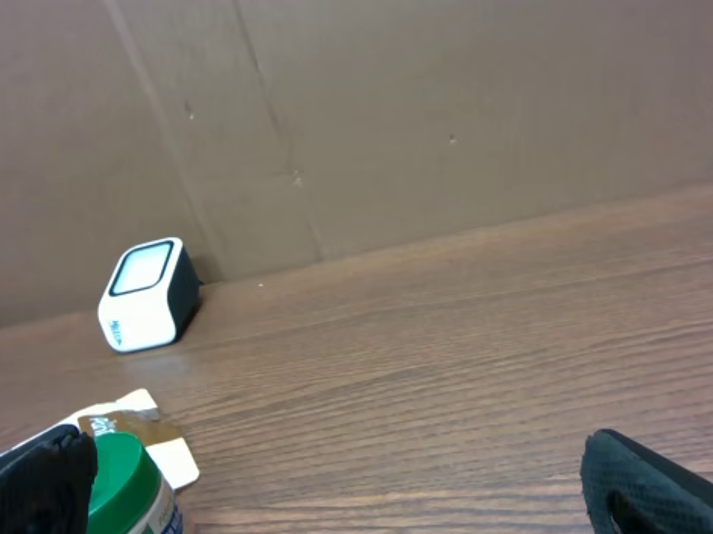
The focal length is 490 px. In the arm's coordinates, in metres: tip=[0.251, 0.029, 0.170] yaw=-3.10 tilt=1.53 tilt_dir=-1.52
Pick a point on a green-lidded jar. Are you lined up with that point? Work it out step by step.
Green-lidded jar: pixel (134, 514)
Where the gripper would land if it went straight down: below the picture
Error right in the picture ≈ -0.149 m
Error up in the picture ≈ 0.100 m
Picture right, in the arm's axes = (cos(yaw), sin(yaw)) = (cos(-3.10), sin(-3.10)) = (-0.999, -0.042)
Picture up, in the arm's axes = (-sin(yaw), cos(yaw)) = (0.042, -0.999)
Move = error right × picture right + error up × picture up = -0.149 × (-0.999, -0.042) + 0.100 × (0.042, -0.999) = (0.153, -0.094) m
Target = tip + move = (0.251, 0.029) + (0.153, -0.094) = (0.404, -0.065) m
Length of the move = √(0.153² + (-0.094)²) = 0.180 m
Lined up (within 0.02 m)? 0.180 ≥ 0.02, so no
